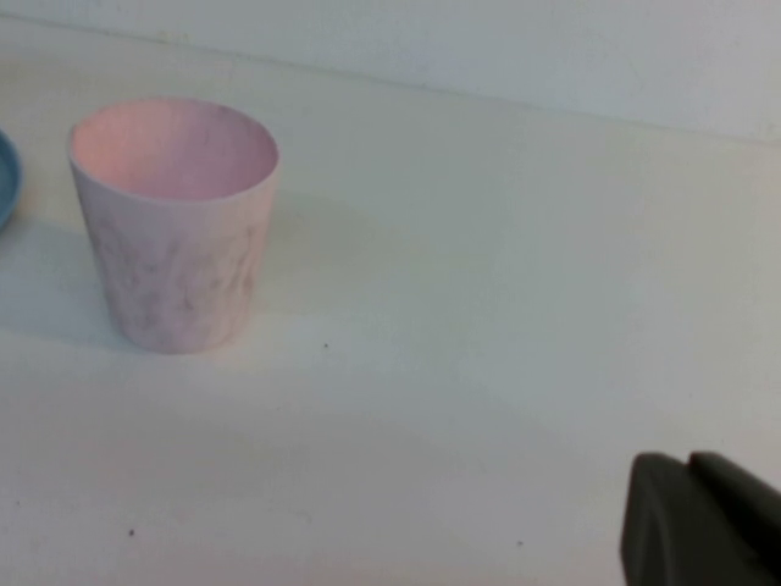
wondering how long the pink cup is Roughly 10.7cm at its longest.
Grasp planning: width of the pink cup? About 6.7cm, judging by the image.
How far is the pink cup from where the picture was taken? The camera is 26.3cm from the pink cup.
